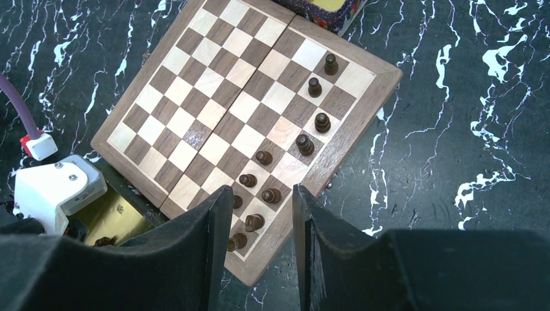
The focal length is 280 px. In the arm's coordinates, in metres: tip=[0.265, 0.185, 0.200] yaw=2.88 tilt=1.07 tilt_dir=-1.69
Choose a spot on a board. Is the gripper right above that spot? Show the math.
Board: at (268, 111)
Going straight down, the gripper lands at: (307, 201)
Offset right in the picture ~ -0.038 m
Offset up in the picture ~ 0.102 m
Picture right, in the arm's axes = (cos(yaw), sin(yaw)) = (cos(2.88), sin(2.88)) = (-0.966, 0.259)
Picture up, in the arm's axes = (-sin(yaw), cos(yaw)) = (-0.259, -0.966)
Move = offset right * picture right + offset up * picture up = -0.038 * (-0.966, 0.259) + 0.102 * (-0.259, -0.966) = (0.010, -0.108) m
New position = tip + move = (0.265, 0.185) + (0.010, -0.108) = (0.275, 0.077) m
Distance to move = sqrt(0.010**2 + (-0.108)**2) = 0.108 m
Lined up (within 0.02 m)? 0.108 >= 0.02, so no
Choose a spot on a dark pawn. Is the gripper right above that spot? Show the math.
Dark pawn: at (314, 89)
Going straight down, the gripper lands at: (307, 201)
Offset right in the picture ~ 0.018 m
Offset up in the picture ~ 0.116 m
Picture right, in the arm's axes = (cos(yaw), sin(yaw)) = (cos(2.88), sin(2.88)) = (-0.966, 0.259)
Picture up, in the arm's axes = (-sin(yaw), cos(yaw)) = (-0.259, -0.966)
Move = offset right * picture right + offset up * picture up = 0.018 * (-0.966, 0.259) + 0.116 * (-0.259, -0.966) = (-0.047, -0.107) m
New position = tip + move = (0.265, 0.185) + (-0.047, -0.107) = (0.218, 0.078) m
Distance to move = sqrt((-0.047)**2 + (-0.107)**2) = 0.117 m
Lined up (within 0.02 m)? 0.117 >= 0.02, so no
